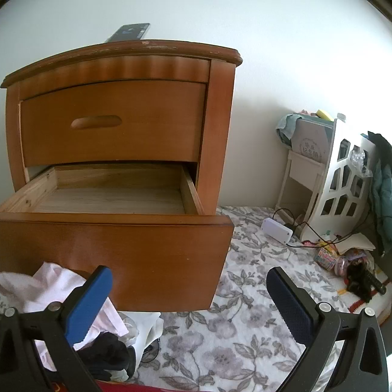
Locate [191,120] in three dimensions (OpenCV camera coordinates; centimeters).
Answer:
(-0.6, -13.4, 30.6)

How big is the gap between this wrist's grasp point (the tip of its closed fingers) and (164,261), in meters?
0.06

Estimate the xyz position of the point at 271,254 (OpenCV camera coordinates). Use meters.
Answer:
(0.240, 0.178, 0.525)

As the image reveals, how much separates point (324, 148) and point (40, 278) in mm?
785

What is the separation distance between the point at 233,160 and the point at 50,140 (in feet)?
2.11

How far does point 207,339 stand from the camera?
0.895ft

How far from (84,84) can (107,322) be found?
367 millimetres

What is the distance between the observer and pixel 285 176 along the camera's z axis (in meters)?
0.79

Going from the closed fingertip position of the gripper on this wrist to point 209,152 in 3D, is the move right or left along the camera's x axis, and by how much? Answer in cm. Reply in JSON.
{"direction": "right", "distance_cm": 2.8}

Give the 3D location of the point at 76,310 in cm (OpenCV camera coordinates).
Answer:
(-5.3, 5.0, 5.8)

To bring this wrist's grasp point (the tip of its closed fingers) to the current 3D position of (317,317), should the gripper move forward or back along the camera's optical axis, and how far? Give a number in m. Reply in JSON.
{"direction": "back", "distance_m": 0.071}

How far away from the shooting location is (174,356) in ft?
0.76

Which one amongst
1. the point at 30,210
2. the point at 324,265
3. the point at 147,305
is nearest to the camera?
the point at 147,305

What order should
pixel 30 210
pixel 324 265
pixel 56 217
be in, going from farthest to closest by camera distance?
pixel 324 265 > pixel 30 210 > pixel 56 217

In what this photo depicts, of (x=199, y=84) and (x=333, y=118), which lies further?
(x=333, y=118)

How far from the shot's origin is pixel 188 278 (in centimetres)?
18.8

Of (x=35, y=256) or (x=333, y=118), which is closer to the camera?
(x=35, y=256)

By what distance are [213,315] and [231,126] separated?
0.64 metres

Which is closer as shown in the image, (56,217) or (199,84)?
(56,217)

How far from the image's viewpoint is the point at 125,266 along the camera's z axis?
168 mm

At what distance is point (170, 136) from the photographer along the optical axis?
312 millimetres

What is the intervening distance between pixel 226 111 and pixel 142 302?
32.2 centimetres

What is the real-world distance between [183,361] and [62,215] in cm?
30.4

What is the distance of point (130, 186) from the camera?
0.44 m

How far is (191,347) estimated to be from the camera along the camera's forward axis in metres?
0.25

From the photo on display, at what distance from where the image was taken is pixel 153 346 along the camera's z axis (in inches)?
9.53

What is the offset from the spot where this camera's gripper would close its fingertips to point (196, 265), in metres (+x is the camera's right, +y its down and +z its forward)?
(0.006, 0.023, 0.055)
